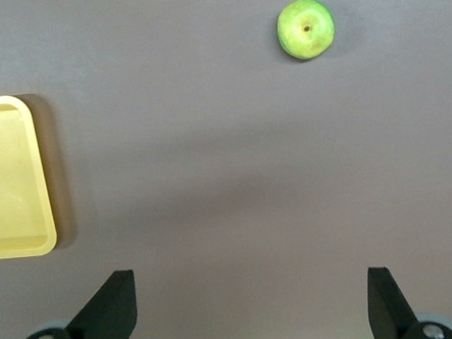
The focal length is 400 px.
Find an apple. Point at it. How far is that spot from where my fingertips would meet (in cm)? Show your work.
Where the fingertips would meet: pixel (252, 276), depth ≈ 16.4 cm
Apple: pixel (306, 23), depth ≈ 52.6 cm
Ahead = object depth - fingertip depth = 52.6 - 16.4 = 36.2 cm
Right of the fingertips ≈ 4.9 cm
Down from the fingertips ≈ -20.4 cm
Total distance = √(ahead² + right² + down²) = √(36.2² + 4.9² + (-20.4)²) = 41.8 cm
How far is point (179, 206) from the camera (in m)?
0.646
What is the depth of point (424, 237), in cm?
63.5
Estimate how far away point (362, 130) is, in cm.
61.0
